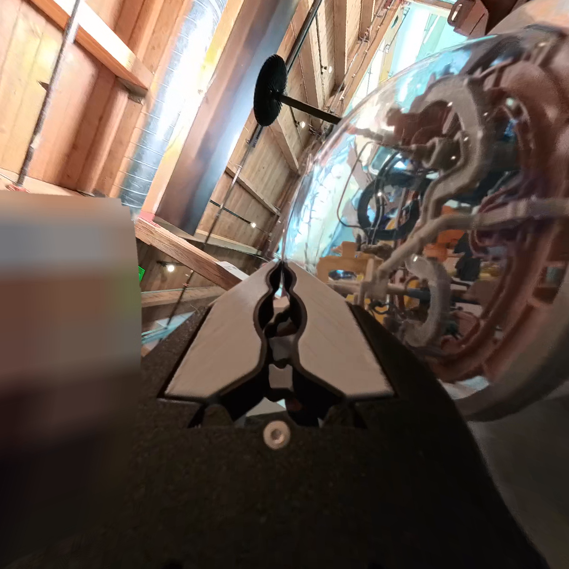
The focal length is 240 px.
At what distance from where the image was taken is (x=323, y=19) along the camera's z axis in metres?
4.343

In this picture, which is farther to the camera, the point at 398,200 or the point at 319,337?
the point at 398,200

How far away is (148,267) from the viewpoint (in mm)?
3611

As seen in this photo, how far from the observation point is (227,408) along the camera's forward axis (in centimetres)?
6.5

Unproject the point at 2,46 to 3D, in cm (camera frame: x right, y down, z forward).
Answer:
(-182.4, -153.6, 154.2)

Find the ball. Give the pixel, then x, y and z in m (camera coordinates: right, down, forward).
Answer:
[431, 231], at (0.062, -0.022, 0.100)

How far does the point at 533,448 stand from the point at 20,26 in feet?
9.720

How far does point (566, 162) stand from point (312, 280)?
0.093 meters

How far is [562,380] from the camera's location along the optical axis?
3.19 inches

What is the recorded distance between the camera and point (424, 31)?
16.060ft

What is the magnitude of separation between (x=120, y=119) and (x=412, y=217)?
318.4cm

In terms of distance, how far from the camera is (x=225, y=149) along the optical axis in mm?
2427

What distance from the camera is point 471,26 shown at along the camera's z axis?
5.204 ft

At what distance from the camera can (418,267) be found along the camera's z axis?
4.09 inches

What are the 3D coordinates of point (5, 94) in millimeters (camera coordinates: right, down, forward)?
(-1920, -1305, 1644)

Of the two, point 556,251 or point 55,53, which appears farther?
point 55,53

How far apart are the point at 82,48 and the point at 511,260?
3063 mm

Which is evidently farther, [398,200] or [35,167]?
[35,167]
